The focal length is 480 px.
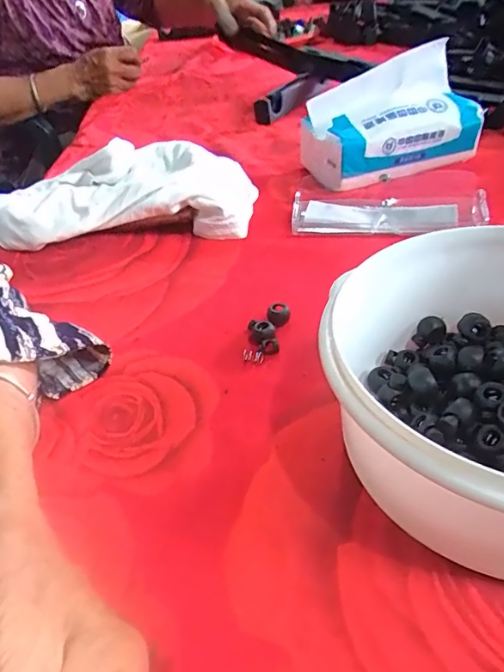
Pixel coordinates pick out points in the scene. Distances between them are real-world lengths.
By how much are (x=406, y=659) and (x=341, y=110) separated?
0.429 meters

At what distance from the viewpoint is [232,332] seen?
326 mm

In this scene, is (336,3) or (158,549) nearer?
(158,549)

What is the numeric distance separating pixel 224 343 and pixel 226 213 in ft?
0.464

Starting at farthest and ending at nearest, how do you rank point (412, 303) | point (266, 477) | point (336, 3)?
1. point (336, 3)
2. point (412, 303)
3. point (266, 477)

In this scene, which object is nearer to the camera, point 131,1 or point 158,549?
point 158,549

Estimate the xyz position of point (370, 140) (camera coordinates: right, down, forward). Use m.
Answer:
(0.107, -0.177, 0.437)

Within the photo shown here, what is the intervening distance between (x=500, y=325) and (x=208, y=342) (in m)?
0.175

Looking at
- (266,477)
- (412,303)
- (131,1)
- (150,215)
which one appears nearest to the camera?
(266,477)

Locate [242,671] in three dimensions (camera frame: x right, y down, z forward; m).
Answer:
(-0.004, 0.124, 0.179)

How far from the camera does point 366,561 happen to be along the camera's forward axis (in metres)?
0.202

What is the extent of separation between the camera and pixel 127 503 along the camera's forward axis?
23.6cm

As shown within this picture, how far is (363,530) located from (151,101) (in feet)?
2.461

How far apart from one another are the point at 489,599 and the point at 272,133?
56.6 cm

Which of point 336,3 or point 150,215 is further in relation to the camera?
point 336,3

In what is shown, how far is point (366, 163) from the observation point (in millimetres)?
449

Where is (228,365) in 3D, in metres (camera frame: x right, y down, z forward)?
(-0.015, 0.019, 0.302)

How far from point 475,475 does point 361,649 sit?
0.085 metres

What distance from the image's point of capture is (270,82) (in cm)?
81.1

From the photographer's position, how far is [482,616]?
0.181m

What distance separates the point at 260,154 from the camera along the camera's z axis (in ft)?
1.902

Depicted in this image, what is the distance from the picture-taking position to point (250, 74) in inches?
32.48

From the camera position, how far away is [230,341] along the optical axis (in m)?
0.321
